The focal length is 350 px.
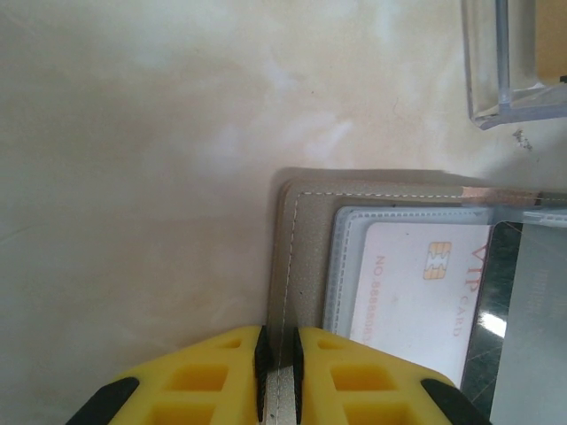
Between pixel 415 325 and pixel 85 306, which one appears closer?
pixel 85 306

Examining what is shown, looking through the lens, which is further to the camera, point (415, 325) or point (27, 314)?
point (415, 325)

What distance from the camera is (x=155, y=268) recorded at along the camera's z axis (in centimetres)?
7.8

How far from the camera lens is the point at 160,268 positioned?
7.8cm

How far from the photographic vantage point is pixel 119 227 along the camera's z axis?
0.239ft

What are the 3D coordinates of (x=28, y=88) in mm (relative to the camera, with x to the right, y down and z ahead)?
(-44, -23, 61)

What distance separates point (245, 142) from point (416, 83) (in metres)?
0.053

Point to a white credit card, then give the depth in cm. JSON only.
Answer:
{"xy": [412, 292], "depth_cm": 10.1}

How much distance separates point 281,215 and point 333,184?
0.051 ft

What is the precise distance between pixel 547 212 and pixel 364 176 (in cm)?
7.2

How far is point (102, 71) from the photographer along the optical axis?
0.214 feet

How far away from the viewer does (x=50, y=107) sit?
0.063m

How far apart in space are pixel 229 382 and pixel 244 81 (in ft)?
0.202

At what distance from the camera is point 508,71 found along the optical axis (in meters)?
0.109

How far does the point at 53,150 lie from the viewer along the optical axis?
0.065 metres

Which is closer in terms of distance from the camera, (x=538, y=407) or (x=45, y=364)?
(x=45, y=364)

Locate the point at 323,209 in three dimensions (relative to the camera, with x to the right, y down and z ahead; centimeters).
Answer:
(1.2, -0.2, 8.8)

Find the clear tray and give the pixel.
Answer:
(509,62)

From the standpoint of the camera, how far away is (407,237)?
0.097m
